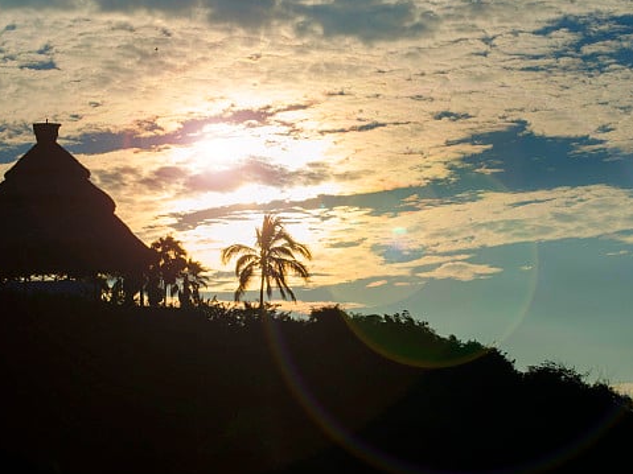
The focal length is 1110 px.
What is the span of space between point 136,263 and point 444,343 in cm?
1389

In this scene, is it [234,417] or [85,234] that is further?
[85,234]

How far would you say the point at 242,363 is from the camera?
36.8 meters

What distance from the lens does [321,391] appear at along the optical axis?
127 ft

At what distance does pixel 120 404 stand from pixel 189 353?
15.0 ft

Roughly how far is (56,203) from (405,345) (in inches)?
604

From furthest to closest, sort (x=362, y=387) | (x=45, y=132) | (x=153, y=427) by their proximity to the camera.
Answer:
(x=45, y=132), (x=362, y=387), (x=153, y=427)

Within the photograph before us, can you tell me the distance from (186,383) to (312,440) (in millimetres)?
4528

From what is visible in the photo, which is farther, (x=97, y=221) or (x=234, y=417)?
(x=97, y=221)

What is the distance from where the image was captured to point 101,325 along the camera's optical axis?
34.3 meters

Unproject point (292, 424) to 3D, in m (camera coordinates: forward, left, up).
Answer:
(35.68, 0.76, -5.98)

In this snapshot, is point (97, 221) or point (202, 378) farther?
point (97, 221)

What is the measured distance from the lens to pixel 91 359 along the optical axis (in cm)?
3234

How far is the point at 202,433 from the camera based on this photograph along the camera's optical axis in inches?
1261

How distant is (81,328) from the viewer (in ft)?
111

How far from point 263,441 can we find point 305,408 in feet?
14.3

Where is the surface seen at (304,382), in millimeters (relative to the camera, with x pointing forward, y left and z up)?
(38526, 410, -5009)

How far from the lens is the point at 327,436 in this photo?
3596cm

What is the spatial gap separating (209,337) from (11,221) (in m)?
9.93

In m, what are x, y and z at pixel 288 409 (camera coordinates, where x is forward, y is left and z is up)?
(36.20, 0.90, -5.60)

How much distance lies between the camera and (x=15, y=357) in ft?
102

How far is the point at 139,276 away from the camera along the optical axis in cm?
4388

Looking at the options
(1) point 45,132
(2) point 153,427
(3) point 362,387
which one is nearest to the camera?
(2) point 153,427
